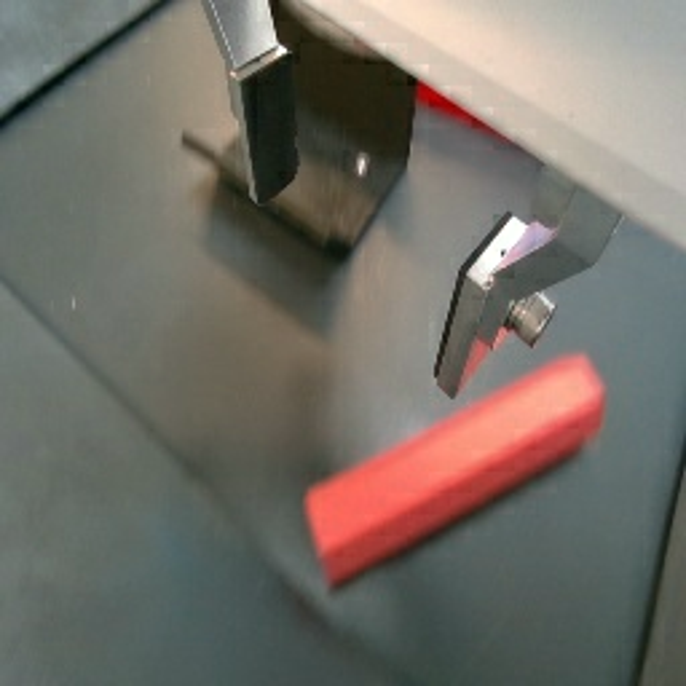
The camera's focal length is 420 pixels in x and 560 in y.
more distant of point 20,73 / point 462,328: point 20,73
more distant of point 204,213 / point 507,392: point 204,213
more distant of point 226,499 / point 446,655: point 226,499
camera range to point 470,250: 11.1 in
